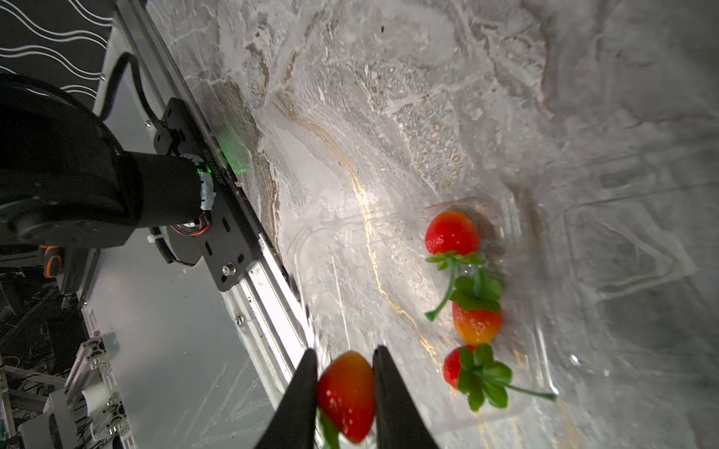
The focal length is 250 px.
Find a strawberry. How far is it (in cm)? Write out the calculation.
Position in the image: (345, 385)
Opposite edges: (318, 397), (375, 397)
Size in pixels = 375 - 318 = 57 px
True size ≈ 1.7 cm
Depth = focal length × true size / size in pixels = 250 × 1.7 / 57 = 7.5 cm
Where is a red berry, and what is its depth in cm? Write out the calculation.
Position in the image: (453, 236)
Opposite edges: (426, 233), (478, 233)
Size in pixels = 478 - 426 = 52 px
True size ≈ 2.6 cm
Depth = focal length × true size / size in pixels = 250 × 2.6 / 52 = 12.5 cm
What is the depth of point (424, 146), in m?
0.152
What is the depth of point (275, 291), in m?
0.229
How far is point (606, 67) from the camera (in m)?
0.110
